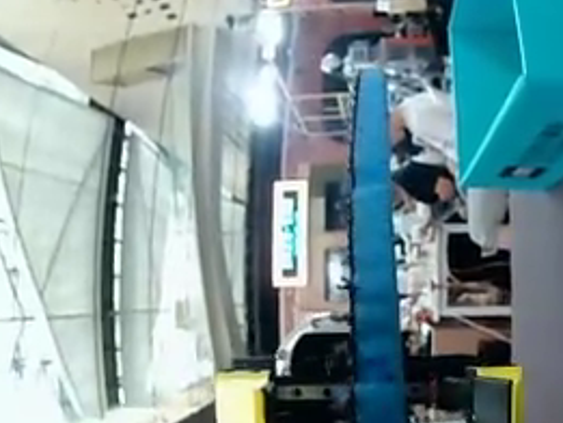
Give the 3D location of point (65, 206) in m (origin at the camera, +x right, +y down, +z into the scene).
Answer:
(-2.786, -0.225, 5.420)

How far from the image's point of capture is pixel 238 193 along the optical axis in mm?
7155

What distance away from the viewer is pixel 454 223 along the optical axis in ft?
8.435

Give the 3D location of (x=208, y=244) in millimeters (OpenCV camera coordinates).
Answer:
(-1056, 443, 6499)

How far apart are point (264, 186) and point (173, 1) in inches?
125.63

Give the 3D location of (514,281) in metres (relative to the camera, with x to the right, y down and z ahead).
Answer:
(0.448, 0.124, 0.790)

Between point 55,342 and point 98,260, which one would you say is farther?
point 98,260

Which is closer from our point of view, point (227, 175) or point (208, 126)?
point (208, 126)

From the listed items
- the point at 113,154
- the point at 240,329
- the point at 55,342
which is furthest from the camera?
the point at 240,329

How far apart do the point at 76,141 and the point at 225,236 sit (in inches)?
107.70

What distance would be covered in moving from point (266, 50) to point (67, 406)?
17.909 feet

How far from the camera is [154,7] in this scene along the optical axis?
5.716 metres

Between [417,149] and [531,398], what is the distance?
8.377ft

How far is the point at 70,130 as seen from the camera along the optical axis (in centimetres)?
561.5

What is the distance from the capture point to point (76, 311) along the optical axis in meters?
5.292

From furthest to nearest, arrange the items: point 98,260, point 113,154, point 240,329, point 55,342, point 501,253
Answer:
point 240,329 > point 113,154 > point 98,260 > point 55,342 > point 501,253

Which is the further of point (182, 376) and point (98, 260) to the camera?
point (182, 376)

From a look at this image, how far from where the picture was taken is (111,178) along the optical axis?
20.377 ft

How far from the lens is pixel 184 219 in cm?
666.0

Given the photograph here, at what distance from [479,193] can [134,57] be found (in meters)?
5.319

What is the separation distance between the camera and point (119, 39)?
5.818 metres

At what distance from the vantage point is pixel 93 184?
5.946 m

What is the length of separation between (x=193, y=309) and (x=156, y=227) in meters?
1.361
